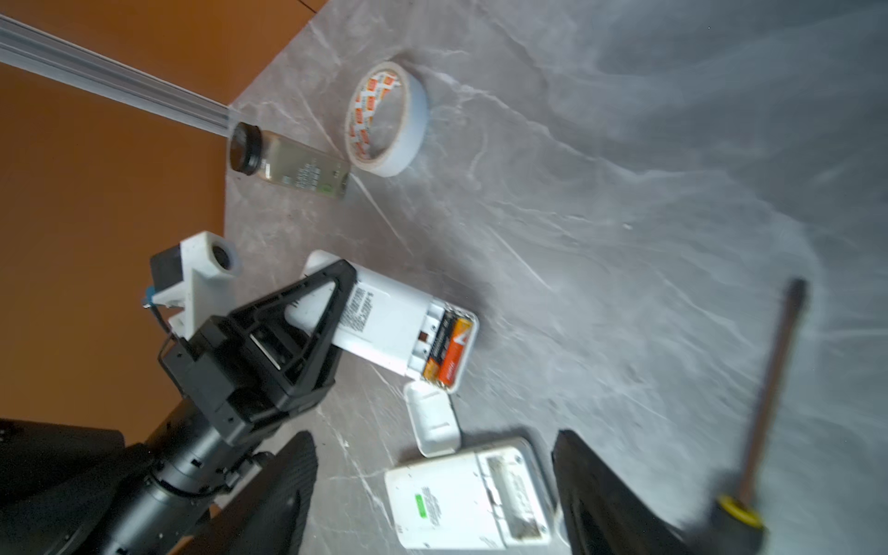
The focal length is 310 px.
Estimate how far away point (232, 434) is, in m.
0.159
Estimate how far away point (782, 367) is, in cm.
13.9
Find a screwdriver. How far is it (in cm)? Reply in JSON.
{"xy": [735, 536], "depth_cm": 13.4}
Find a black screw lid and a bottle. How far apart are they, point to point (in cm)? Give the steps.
Black screw lid: at (245, 149), depth ≈ 27.5 cm
Bottle: at (282, 160), depth ≈ 29.7 cm
Offset in the image plane ≈ 2.2 cm
Depth offset = 29.7 - 27.5 = 2.2 cm
Total distance = √(offset in the image plane² + depth offset²) = √(2.2² + 2.2²) = 3.1 cm
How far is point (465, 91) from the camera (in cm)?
25.8
